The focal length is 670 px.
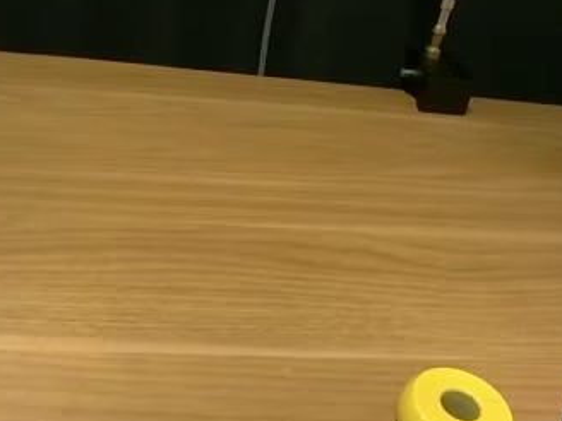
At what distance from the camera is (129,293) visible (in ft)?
1.107

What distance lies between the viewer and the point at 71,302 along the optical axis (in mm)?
325

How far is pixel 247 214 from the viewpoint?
0.419 m

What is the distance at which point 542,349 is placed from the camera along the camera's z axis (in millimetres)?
360

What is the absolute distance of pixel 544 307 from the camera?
0.393m

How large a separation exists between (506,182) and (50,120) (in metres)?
0.343

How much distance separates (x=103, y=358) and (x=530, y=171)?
0.380 meters

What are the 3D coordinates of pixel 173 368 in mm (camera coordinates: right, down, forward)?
(-48, 71, 301)

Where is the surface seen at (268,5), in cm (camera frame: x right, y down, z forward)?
(-1.3, -19.7, 64.1)

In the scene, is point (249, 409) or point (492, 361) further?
point (492, 361)

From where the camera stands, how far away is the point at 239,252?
15.13 inches

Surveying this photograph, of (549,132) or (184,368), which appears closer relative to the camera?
(184,368)

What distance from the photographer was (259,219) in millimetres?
416

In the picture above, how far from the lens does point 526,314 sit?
1.263 feet

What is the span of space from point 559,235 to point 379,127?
0.552 feet

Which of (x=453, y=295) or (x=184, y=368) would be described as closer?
(x=184, y=368)

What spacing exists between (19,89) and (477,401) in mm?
400

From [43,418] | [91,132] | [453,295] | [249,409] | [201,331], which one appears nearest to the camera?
[43,418]

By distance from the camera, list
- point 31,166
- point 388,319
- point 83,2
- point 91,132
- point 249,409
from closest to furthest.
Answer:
1. point 249,409
2. point 388,319
3. point 31,166
4. point 91,132
5. point 83,2

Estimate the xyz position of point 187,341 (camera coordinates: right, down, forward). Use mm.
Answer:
(-44, 62, 317)

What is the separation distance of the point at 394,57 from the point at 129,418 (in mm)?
515

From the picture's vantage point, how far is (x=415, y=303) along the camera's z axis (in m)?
0.374

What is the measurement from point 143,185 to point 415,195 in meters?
0.189
